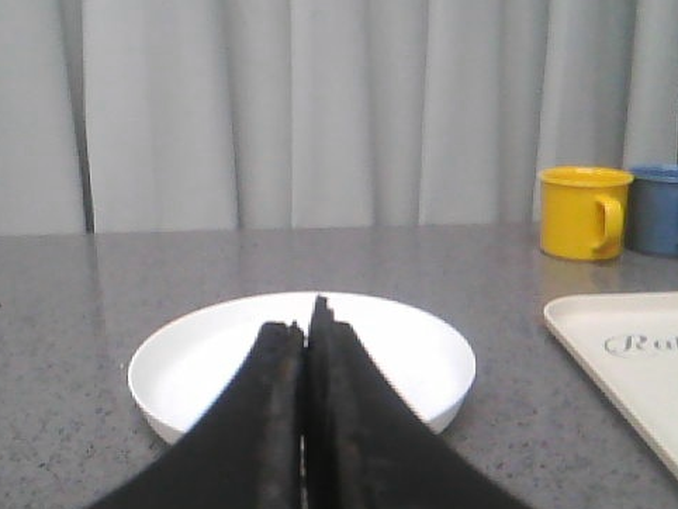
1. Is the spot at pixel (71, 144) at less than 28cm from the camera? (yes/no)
no
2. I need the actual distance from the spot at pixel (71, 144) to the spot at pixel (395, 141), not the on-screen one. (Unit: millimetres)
331mm
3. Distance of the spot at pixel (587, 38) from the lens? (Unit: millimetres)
680mm
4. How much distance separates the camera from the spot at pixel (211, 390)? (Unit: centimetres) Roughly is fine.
38cm
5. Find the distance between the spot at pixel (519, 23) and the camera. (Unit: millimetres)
688mm
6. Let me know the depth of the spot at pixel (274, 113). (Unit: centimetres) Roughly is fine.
70cm
